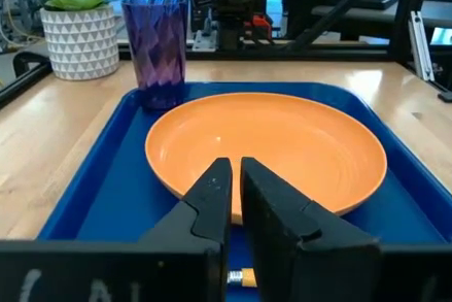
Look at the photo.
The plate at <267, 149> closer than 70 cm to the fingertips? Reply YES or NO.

YES

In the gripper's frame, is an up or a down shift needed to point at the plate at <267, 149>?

down

